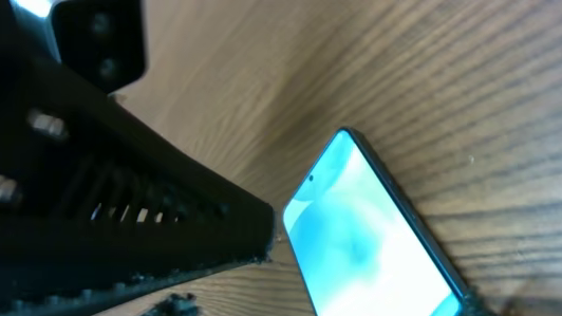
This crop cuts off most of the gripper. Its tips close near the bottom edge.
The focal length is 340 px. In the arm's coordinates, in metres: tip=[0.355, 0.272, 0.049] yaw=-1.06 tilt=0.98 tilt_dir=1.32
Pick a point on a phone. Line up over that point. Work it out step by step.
Phone: at (381, 279)
Going straight down, the gripper lands at: (429, 298)
Offset right in the picture ~ -0.023 m
Offset up in the picture ~ 0.006 m
Picture right, in the arm's axes = (cos(yaw), sin(yaw)) = (cos(-1.06), sin(-1.06)) = (0.489, -0.872)
Picture up, in the arm's axes = (-sin(yaw), cos(yaw)) = (0.872, 0.489)
Move = offset right * picture right + offset up * picture up = -0.023 * (0.489, -0.872) + 0.006 * (0.872, 0.489) = (-0.006, 0.023) m
Goal = tip + move = (0.355, 0.272) + (-0.006, 0.023) = (0.349, 0.295) m
Length of the move = sqrt((-0.006)**2 + 0.023**2) = 0.024 m
Lined up already (within 0.02 m)? 0.024 >= 0.02, so no
